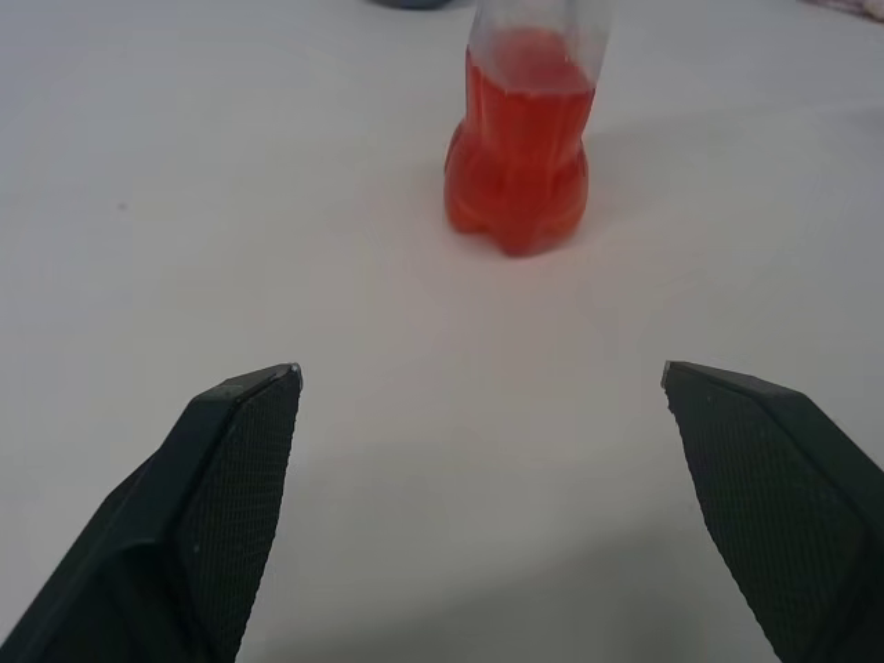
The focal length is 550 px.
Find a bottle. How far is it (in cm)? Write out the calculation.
Location: (517, 171)
Edges: (466, 116), (583, 130)
Apparent size = √((583 - 466)² + (130 - 116)²) = 118 px
Physical size ≈ 4.4 cm
Depth = focal length × physical size / apparent size = 550 × 4.4 / 118 = 20.5 cm
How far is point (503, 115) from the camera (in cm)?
18.7
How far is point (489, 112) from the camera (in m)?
0.192
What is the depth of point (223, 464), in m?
0.068
